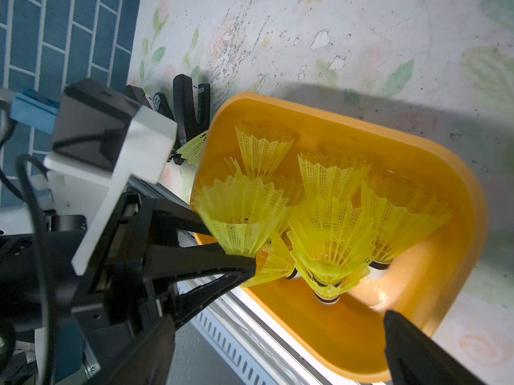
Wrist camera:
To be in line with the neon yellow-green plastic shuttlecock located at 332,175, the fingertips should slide 2 inches right.
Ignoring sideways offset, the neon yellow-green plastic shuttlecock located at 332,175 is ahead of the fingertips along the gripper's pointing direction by 4 inches.
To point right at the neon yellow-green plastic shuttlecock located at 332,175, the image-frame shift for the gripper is up.
